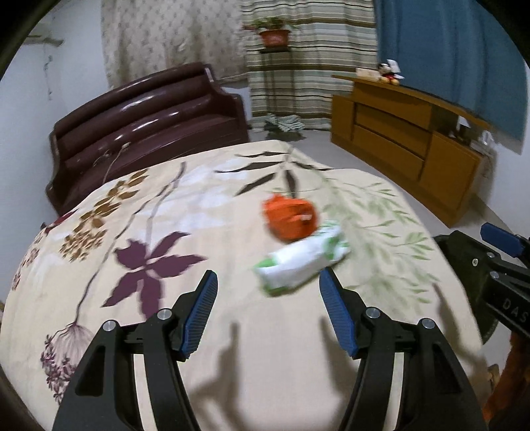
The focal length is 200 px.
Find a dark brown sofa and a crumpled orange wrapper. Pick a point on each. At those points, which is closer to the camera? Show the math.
Dark brown sofa: pixel (145, 123), depth ≈ 151.3 cm
Crumpled orange wrapper: pixel (290, 217), depth ≈ 18.5 cm
Compare the depths: 18.5 < 151.3
Closer to the camera: crumpled orange wrapper
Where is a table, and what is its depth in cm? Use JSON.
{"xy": [166, 239], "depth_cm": 21.7}
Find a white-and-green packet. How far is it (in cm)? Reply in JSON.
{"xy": [303, 262], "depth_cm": 15.5}
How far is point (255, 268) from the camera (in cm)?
18.3
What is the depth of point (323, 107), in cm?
186.3
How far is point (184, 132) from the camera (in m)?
1.476
